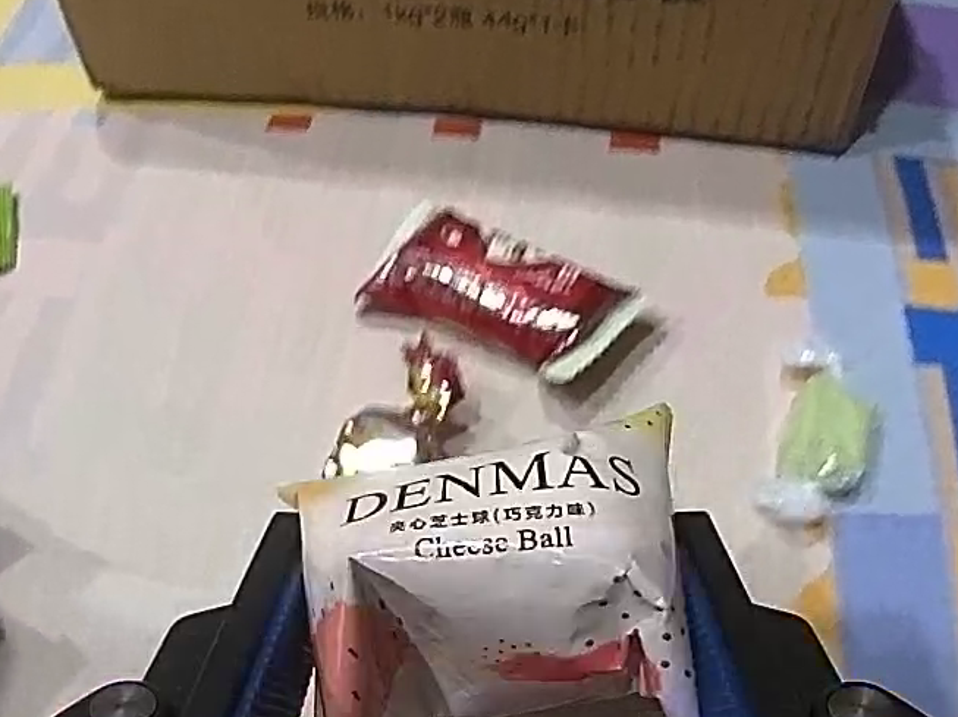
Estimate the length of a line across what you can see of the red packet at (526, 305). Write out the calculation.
Physical size: about 5.6 cm
Endpoints: (387, 252), (616, 339)
Size in pixels = sqrt((616 - 387)^2 + (339 - 252)^2) = 245 px
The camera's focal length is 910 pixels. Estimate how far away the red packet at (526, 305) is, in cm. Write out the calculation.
Depth = focal length * physical size / size in pixels = 910 * 5.6 / 245 = 20.8 cm
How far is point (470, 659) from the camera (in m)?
0.093
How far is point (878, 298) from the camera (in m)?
0.214
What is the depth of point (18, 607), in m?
0.169
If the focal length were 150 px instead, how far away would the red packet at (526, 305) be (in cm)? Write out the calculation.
Depth = focal length * physical size / size in pixels = 150 * 5.6 / 245 = 3.4 cm
